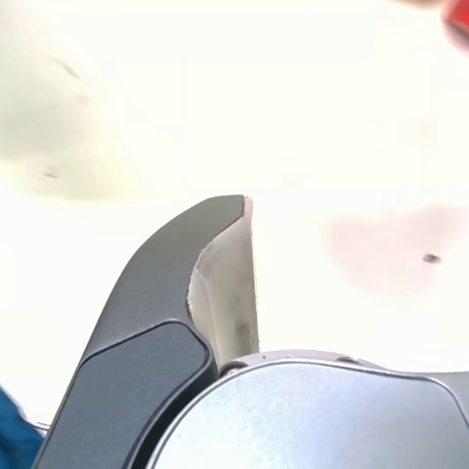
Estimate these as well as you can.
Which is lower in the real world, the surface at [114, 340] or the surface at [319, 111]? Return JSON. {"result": "surface at [319, 111]"}
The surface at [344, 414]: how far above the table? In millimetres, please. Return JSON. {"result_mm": 187}
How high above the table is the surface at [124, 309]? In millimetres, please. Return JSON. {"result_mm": 167}
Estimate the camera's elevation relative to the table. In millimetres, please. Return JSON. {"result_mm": 219}
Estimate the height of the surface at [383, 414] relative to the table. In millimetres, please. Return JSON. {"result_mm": 186}
